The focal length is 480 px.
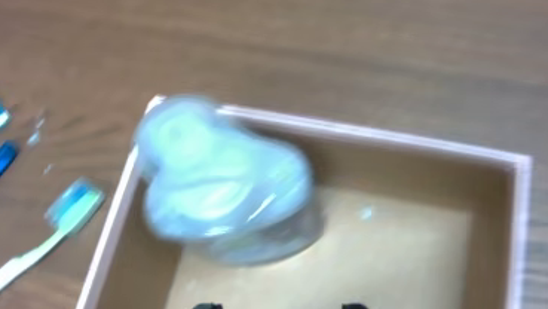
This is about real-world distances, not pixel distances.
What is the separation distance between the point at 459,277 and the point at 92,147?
27.4 cm

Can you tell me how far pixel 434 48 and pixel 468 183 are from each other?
13.7 centimetres

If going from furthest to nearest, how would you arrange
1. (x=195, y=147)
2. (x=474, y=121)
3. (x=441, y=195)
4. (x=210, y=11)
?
(x=210, y=11) > (x=474, y=121) > (x=441, y=195) > (x=195, y=147)

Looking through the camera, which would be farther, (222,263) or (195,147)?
(222,263)

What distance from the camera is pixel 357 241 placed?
310 millimetres

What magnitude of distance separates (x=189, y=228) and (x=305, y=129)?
0.241 feet

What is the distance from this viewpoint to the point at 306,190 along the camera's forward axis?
23.4 centimetres

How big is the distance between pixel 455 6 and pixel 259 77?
6.21 inches

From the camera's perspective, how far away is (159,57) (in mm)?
389

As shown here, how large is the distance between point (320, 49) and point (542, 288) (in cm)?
21.9

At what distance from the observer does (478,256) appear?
29.0cm

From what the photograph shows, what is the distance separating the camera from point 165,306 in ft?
1.027

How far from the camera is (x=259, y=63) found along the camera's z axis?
14.66 inches

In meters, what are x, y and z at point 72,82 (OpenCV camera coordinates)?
(-0.165, -0.059, 0.393)

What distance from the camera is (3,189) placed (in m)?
0.365

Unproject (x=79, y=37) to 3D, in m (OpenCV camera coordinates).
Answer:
(-0.166, -0.099, 0.409)

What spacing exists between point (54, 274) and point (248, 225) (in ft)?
0.611

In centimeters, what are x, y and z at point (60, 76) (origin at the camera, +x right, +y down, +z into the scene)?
(-17.7, -6.4, 39.7)

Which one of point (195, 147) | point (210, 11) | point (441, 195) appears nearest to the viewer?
point (195, 147)

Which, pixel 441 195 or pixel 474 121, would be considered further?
pixel 474 121

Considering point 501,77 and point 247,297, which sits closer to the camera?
point 247,297

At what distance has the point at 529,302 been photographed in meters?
0.284

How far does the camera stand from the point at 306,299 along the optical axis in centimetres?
30.2
